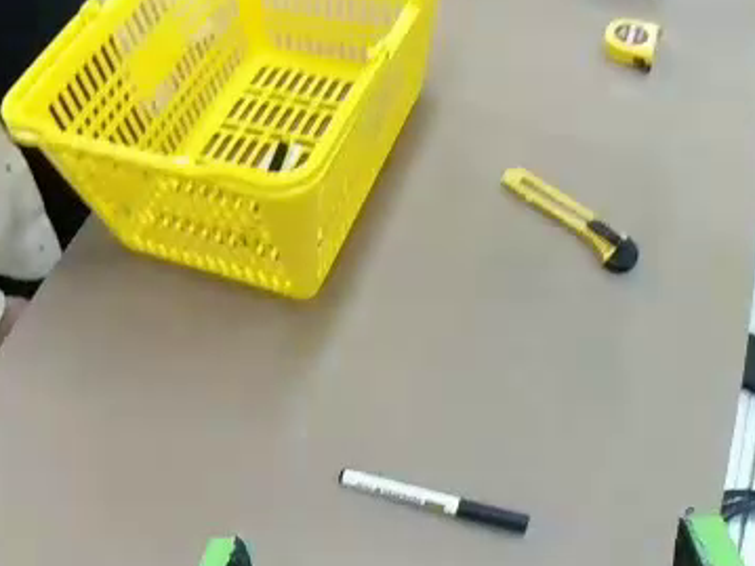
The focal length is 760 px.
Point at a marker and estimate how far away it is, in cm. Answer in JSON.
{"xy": [432, 503], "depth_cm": 52.6}
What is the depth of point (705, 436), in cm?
55.8
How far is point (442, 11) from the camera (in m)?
0.830
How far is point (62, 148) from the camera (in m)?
0.464
